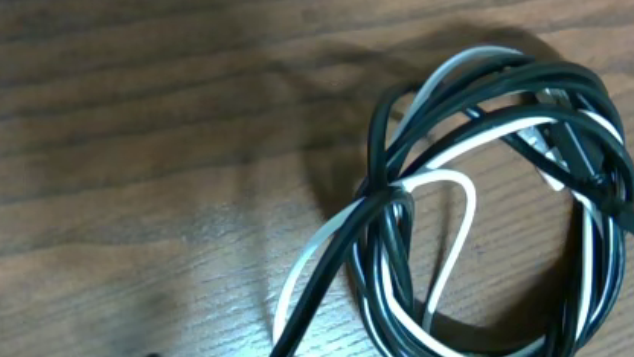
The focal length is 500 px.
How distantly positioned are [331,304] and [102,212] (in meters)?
0.08

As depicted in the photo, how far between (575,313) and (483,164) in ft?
0.20

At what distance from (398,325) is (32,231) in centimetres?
11.4

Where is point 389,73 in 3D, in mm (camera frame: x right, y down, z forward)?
(24, -35, 169)

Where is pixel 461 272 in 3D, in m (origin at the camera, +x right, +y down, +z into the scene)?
(0.052, 0.034, 0.176)

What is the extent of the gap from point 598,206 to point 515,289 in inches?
1.60

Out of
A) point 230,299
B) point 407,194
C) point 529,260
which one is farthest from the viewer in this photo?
point 529,260

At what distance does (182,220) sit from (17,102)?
0.06 m

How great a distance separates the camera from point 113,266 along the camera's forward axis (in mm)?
151

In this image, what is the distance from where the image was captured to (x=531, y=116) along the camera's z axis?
0.15m

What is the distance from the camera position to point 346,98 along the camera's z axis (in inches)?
6.54

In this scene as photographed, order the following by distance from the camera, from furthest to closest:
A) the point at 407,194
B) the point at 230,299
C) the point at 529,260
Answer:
the point at 529,260 > the point at 230,299 > the point at 407,194

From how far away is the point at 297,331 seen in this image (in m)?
0.12

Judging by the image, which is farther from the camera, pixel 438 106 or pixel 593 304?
pixel 593 304

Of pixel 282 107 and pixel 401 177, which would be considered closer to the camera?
pixel 401 177

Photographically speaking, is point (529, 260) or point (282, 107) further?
point (529, 260)

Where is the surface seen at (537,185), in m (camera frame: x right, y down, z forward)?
(0.081, 0.003, 0.182)

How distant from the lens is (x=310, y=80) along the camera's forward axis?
16.3 cm

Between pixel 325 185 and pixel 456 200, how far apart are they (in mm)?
48

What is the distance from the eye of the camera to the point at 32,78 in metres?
0.15

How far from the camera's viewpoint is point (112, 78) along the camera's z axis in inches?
5.93

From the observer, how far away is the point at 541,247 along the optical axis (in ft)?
0.60

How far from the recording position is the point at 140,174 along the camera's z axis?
15.3cm
